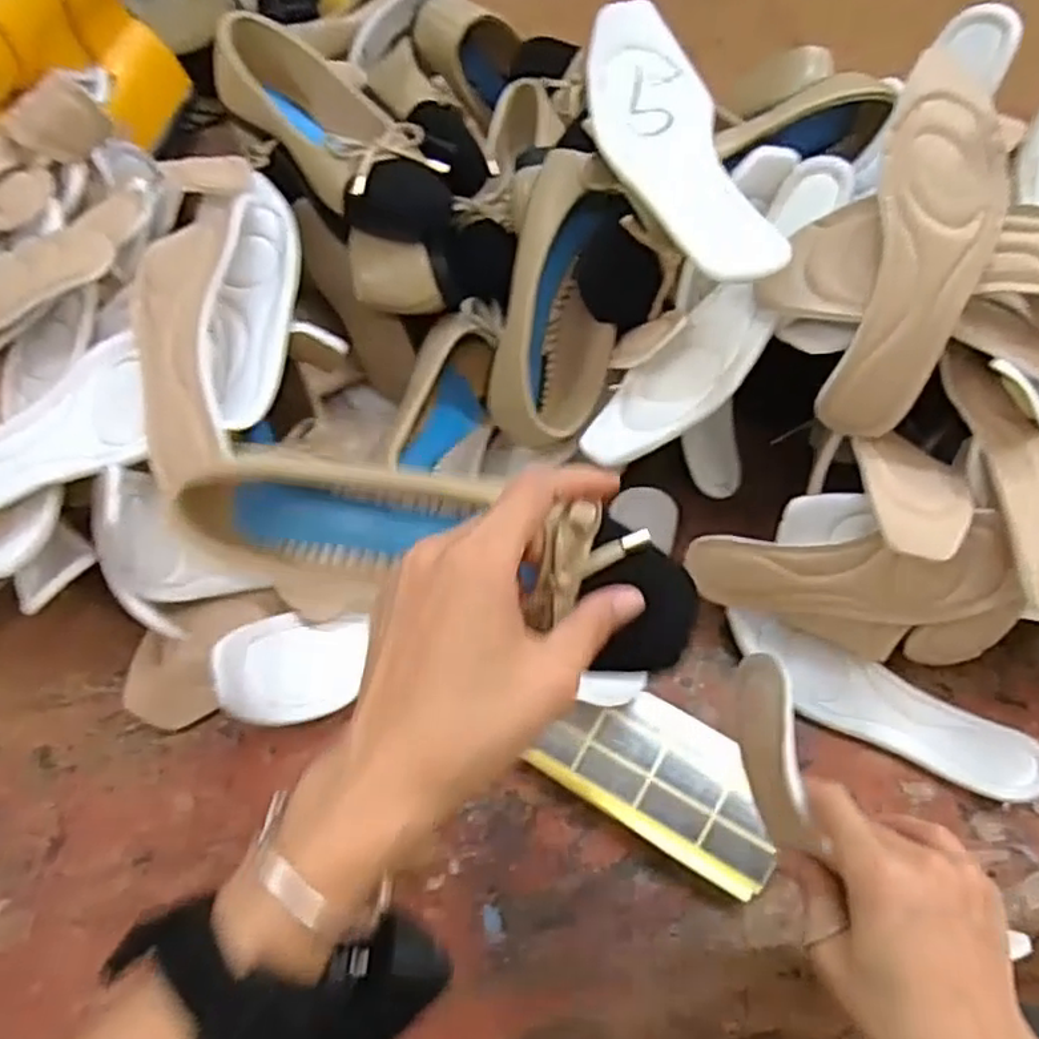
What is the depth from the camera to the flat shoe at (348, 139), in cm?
56.0
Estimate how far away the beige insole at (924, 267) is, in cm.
45.1
